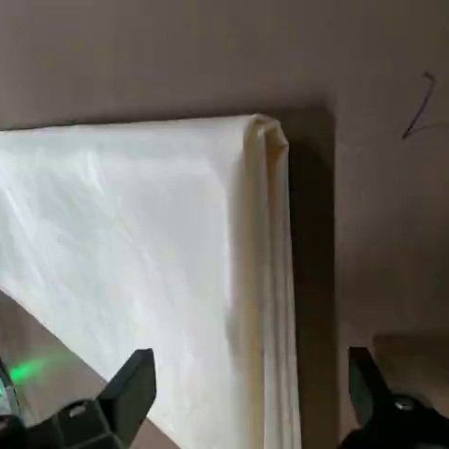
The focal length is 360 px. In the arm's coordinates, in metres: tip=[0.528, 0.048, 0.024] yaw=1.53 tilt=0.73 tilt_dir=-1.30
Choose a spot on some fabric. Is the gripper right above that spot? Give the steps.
Fabric: at (138, 234)
Where the gripper would land: (254, 352)
Error right in the picture ~ -0.089 m
Error up in the picture ~ 0.032 m
Picture right, in the arm's axes = (cos(yaw), sin(yaw)) = (cos(1.53), sin(1.53)) = (0.041, 0.999)
Picture up, in the arm's axes = (-sin(yaw), cos(yaw)) = (-0.999, 0.041)
Move = error right * picture right + error up * picture up = -0.089 * (0.041, 0.999) + 0.032 * (-0.999, 0.041) = (-0.036, -0.088) m
Goal = tip + move = (0.528, 0.048) + (-0.036, -0.088) = (0.492, -0.040) m
Distance to move = sqrt((-0.036)**2 + (-0.088)**2) = 0.095 m
Lined up (within 0.02 m)? 0.095 >= 0.02, so no
